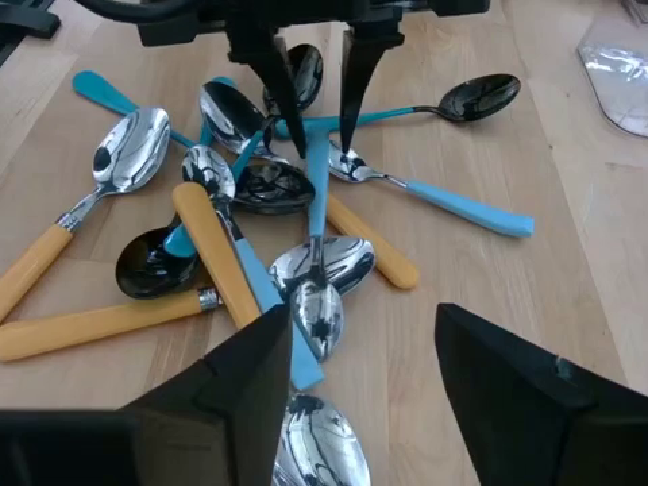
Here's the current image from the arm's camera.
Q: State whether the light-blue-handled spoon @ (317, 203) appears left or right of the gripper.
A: left
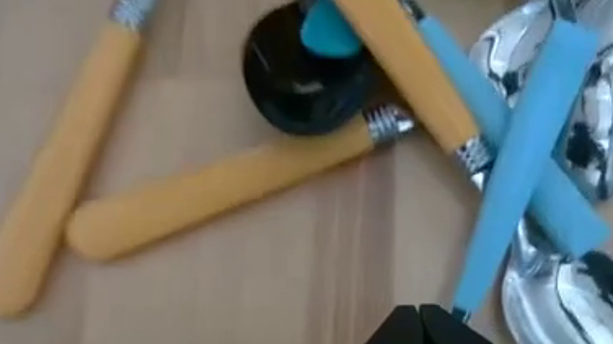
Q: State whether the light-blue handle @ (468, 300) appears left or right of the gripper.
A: right
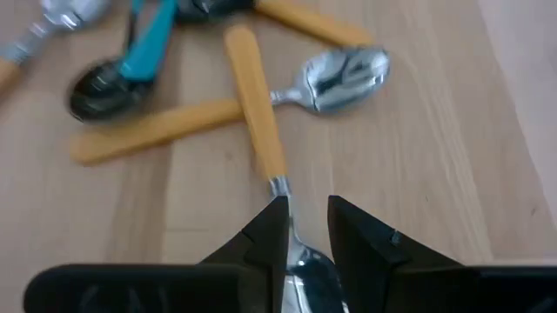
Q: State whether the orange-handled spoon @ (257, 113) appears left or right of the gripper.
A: left
